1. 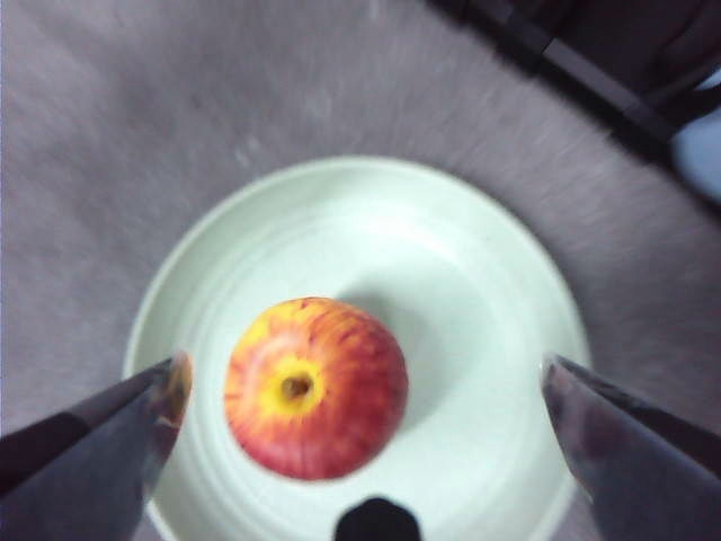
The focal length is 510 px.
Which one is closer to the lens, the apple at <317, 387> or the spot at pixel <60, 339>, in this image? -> apple at <317, 387>
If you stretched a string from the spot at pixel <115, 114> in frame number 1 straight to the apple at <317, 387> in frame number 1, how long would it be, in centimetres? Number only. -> 20.0
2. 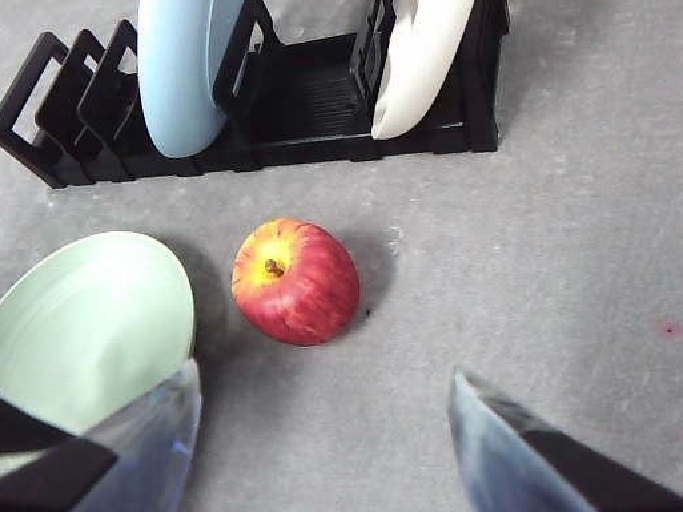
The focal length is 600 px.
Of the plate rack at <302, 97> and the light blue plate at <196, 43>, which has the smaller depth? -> light blue plate
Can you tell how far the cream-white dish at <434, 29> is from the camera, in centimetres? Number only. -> 28.8
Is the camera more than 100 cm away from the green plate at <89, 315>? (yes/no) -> No.
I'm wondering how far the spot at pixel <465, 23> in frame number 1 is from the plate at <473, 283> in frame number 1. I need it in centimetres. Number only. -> 13.7
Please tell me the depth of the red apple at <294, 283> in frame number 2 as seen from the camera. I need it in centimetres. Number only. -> 31.8
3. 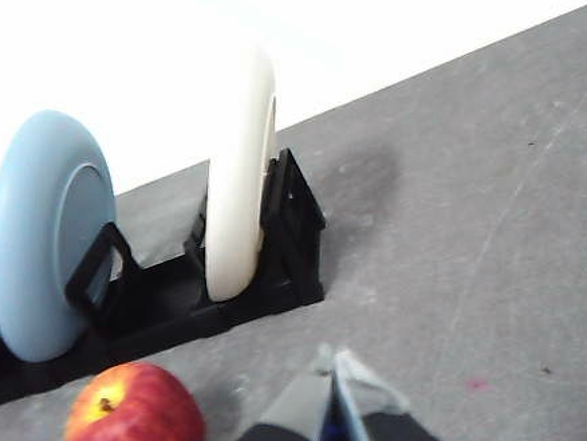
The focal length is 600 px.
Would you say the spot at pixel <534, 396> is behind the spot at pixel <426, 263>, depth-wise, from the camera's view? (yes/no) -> No.
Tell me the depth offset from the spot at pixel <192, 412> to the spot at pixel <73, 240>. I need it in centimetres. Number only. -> 12.7
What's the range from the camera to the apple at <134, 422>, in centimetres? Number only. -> 32.3
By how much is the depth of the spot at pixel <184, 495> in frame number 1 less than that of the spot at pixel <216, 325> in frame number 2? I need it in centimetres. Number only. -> 17.8
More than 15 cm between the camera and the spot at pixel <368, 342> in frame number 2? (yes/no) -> Yes.
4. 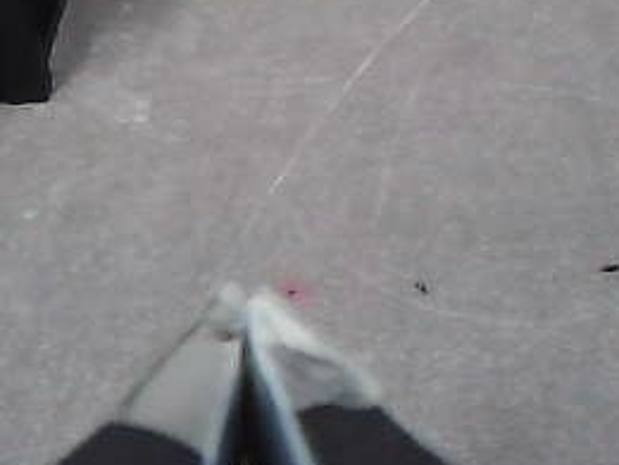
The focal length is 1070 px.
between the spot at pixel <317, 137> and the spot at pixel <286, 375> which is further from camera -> spot at pixel <317, 137>
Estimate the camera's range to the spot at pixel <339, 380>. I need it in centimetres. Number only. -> 10.8
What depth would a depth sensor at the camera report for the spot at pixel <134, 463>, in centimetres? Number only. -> 9.0
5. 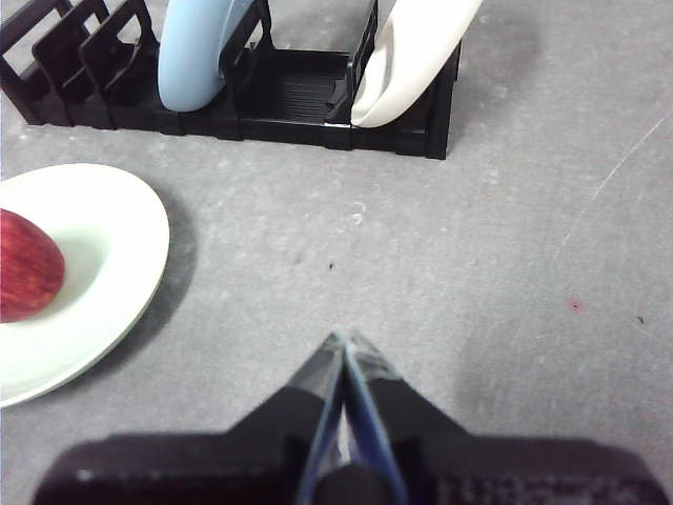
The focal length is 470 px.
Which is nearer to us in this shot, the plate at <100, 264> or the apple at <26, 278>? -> apple
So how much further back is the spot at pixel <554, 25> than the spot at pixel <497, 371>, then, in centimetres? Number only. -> 20.3
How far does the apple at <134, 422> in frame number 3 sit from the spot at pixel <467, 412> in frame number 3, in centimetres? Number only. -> 17.5
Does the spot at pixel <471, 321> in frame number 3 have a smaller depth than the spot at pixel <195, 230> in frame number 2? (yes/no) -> Yes.
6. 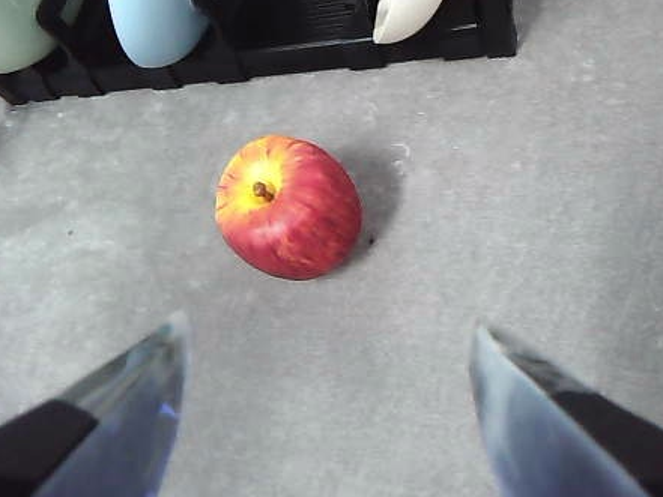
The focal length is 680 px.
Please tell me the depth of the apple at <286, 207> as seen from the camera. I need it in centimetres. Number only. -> 31.7
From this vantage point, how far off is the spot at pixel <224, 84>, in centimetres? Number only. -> 46.0
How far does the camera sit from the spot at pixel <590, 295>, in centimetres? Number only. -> 31.2
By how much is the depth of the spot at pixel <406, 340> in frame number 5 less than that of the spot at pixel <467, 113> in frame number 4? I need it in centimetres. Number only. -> 8.1
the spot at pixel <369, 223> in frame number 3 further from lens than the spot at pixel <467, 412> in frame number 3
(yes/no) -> Yes.
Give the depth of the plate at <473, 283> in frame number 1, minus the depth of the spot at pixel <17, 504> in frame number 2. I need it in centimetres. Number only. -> 17.1
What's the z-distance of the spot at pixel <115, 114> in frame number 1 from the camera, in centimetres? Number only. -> 27.3
